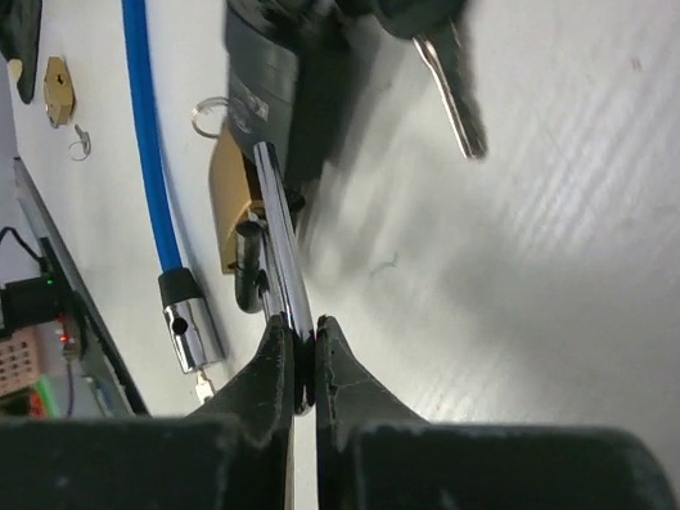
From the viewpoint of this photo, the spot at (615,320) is 5 inches away.
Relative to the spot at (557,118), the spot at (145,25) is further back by 7 inches.
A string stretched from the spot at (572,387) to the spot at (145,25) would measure 11 inches.
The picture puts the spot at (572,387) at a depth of 5 inches.
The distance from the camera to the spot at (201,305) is 11 inches.
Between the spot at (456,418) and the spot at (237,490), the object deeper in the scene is the spot at (456,418).
